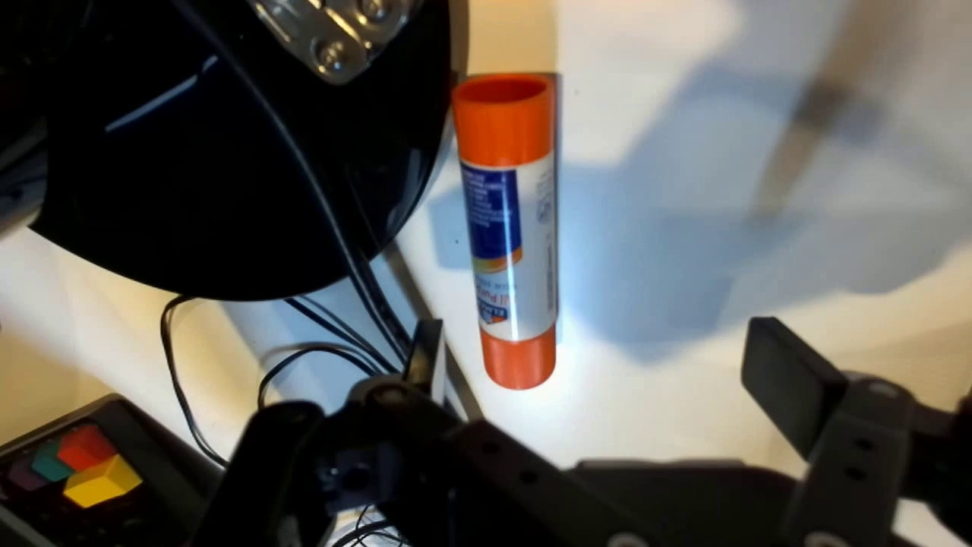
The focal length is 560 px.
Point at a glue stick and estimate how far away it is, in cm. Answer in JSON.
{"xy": [504, 107], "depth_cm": 13.5}
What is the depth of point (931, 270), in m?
0.176
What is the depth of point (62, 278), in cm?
22.6
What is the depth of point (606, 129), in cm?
16.2
